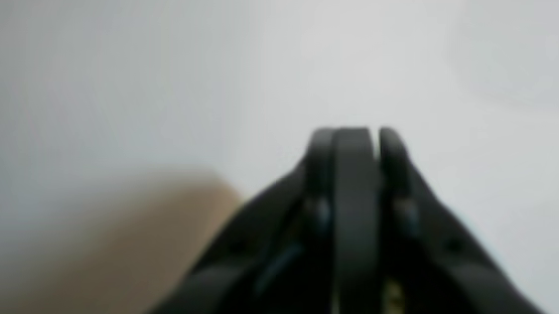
3D dist pixel 43,253 to pixel 477,283 (cm):
17.3
3D dist pixel 434,6 to pixel 95,214 (cm):
13.4
3D dist pixel 385,5 to pixel 535,116 (cm):
5.7
farther item, pixel 43,253 vs pixel 477,283:
pixel 43,253
pixel 95,214/pixel 243,256 closer to camera:
pixel 243,256
pixel 434,6 depth (cm):
16.7
viewer distance to pixel 535,116 (cm):
15.6
